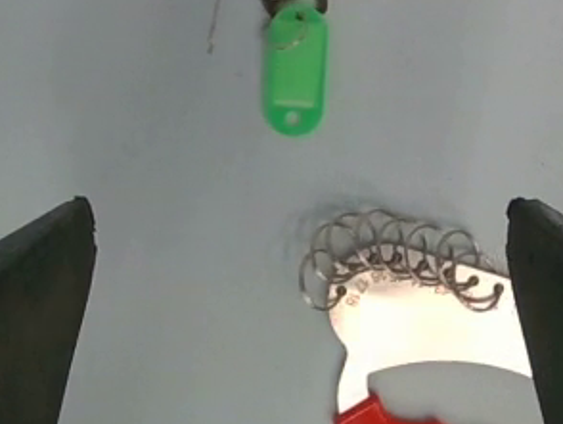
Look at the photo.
**How much is the distance from the green key seen at (293, 41) to pixel (403, 60) in centimeters? Reply in plain English.**
Measured point to point, the green key seen at (293, 41) and pixel (403, 60) are 4.2 cm apart.

**Say the depth of pixel (462, 338). Give it in centimeters. Reply in plain English.**
The distance between the lens and pixel (462, 338) is 28.6 cm.

